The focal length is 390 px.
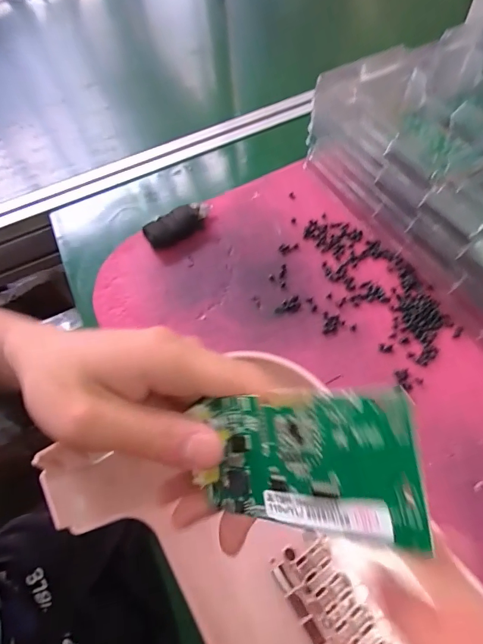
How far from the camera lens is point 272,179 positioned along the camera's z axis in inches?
16.77

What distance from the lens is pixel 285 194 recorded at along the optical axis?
1.344 ft

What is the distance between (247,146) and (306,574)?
0.451 meters

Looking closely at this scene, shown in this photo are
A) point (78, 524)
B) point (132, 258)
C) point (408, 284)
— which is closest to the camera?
point (78, 524)

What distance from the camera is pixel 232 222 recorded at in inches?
15.75

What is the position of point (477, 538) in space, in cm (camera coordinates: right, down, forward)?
(15.2, 13.9, 24.9)

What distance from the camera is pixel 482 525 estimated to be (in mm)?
252

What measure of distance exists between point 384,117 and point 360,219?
0.090 m

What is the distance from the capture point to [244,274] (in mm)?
364

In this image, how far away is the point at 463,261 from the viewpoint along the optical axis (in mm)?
307

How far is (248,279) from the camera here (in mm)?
360

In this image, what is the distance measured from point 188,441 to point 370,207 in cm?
30.2

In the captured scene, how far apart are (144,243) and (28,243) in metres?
0.186

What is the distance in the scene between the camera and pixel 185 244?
0.379m

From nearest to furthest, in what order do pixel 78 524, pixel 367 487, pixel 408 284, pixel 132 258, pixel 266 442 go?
1. pixel 367 487
2. pixel 266 442
3. pixel 78 524
4. pixel 408 284
5. pixel 132 258

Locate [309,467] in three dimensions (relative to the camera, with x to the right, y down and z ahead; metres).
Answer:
(0.024, 0.051, 0.136)

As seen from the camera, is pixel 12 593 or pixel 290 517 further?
pixel 12 593

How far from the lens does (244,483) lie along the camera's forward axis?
15.6 cm

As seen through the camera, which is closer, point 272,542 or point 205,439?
point 205,439

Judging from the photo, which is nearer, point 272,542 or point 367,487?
point 367,487

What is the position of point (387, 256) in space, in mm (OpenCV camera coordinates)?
(136, -61, 361)

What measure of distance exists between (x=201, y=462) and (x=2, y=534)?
41.1 centimetres

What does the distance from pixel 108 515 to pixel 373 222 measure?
1.073 ft
